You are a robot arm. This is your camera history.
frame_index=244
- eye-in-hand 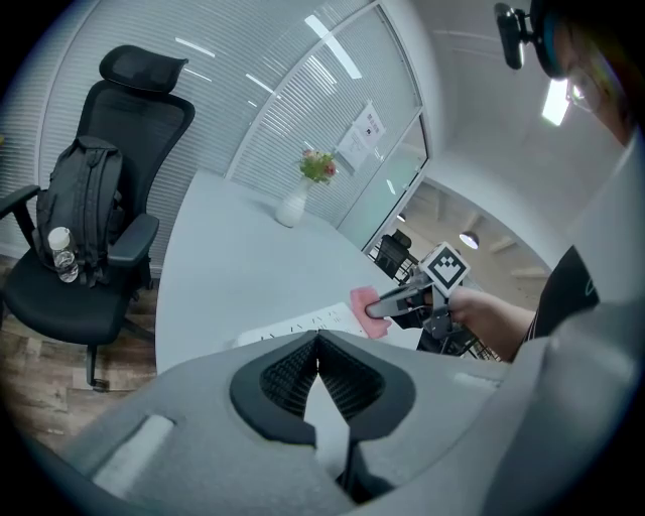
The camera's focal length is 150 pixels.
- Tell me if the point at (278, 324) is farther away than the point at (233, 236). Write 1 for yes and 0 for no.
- 0
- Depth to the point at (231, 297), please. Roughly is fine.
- Roughly 191 millimeters from the viewpoint.
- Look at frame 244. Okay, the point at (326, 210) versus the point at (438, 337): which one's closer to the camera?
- Pretty sure it's the point at (438, 337).
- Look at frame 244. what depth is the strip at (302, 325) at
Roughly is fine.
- Its depth is about 194 millimeters.
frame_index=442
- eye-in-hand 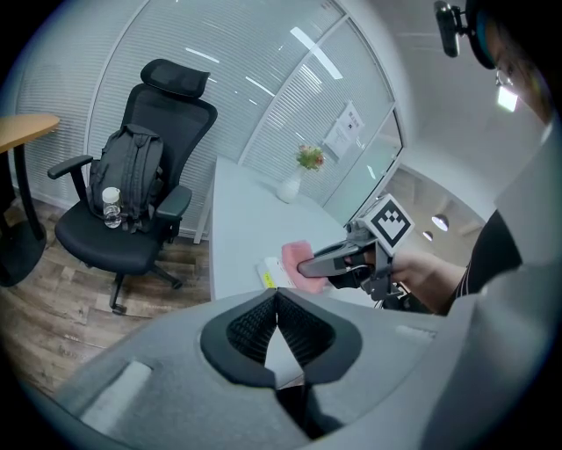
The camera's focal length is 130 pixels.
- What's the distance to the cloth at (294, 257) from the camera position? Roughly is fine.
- Roughly 226 millimeters.
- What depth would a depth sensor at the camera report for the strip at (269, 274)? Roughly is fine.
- Roughly 201 millimeters from the viewpoint.
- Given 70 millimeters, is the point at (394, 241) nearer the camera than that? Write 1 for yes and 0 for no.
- 0
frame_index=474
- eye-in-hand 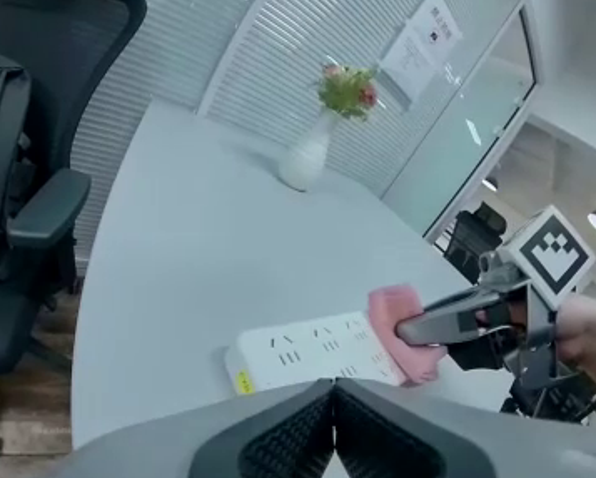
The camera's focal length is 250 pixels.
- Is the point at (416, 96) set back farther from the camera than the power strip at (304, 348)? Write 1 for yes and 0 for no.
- 1
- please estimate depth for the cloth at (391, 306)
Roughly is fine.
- Somewhere near 236 millimeters.
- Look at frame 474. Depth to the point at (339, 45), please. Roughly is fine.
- It's 852 millimeters away.
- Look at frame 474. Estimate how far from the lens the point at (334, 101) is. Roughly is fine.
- Looks like 514 millimeters.
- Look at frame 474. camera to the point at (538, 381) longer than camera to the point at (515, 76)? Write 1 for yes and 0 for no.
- 0
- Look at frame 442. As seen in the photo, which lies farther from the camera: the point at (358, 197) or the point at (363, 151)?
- The point at (358, 197), by depth.
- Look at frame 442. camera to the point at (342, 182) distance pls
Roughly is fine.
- About 1488 millimeters from the camera.
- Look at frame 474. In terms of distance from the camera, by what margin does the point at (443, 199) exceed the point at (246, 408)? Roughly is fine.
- The gap is 1825 millimeters.
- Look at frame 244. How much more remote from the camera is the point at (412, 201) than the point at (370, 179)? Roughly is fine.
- Just about 2336 millimeters.
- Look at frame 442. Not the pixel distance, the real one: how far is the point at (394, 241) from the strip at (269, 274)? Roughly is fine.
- Straight line: 193 millimeters.
